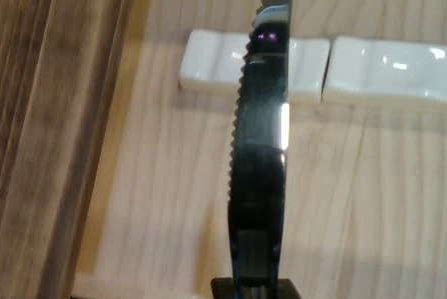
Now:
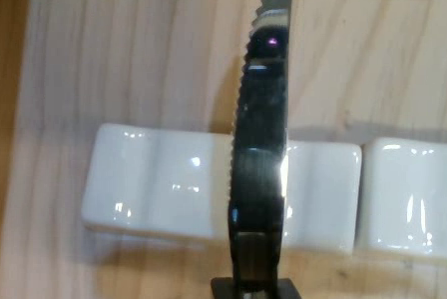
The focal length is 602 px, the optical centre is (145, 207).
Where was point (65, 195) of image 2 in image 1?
[168, 73]
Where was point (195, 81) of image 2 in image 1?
[245, 12]
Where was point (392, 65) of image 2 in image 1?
[352, 5]
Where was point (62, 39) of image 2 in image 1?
out of view
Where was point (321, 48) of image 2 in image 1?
out of view
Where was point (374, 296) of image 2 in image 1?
[333, 124]
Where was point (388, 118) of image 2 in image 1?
[348, 32]
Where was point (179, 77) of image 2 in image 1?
[236, 10]
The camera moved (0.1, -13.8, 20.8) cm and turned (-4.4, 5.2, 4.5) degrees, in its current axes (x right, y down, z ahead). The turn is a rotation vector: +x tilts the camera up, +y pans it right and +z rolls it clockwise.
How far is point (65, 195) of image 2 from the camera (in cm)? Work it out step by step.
Match in image 1: (168, 73)
Lens distortion: small
With the camera's turn undone = (168, 73) rotated by (4.4, -5.2, -4.5) degrees = (101, 24)
Parallax in y = 24 - 195 = -171 px
Pixels from centre = 24 - 207 = -183 px
Depth = (focal length * move down - pixels from centre * move ahead) / parallax = (602 * (-13.8) - (-183) * 20.8) / (-171) = (-8307.6 - (-3806.4)) / (-171) = -4501.2 / (-171) = 26.3 cm
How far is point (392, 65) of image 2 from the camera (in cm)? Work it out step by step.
Match in image 1: (352, 5)
Lens distortion: small
With the camera's turn undone = (352, 5) rotated by (4.4, -5.2, -4.5) degrees = (280, -56)
Parallax in y = -56 - 65 = -121 px
Pixels from centre = -56 - 207 = -263 px
Depth = (focal length * move down - pixels from centre * move ahead) / parallax = (602 * (-13.8) - (-263) * 20.8) / (-121) = (-8307.6 - (-5470.4)) / (-121) = -2837.2 / (-121) = 23.4 cm
